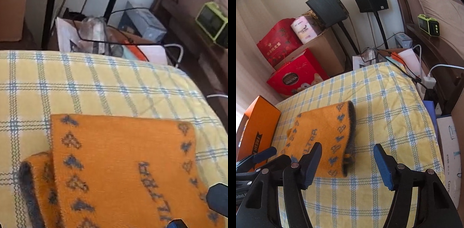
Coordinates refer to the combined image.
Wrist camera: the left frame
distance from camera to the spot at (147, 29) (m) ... 0.74
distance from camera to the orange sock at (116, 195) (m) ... 0.13
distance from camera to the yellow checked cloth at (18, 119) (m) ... 0.18
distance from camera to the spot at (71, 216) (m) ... 0.11
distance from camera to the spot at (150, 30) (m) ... 0.74
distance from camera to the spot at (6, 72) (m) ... 0.21
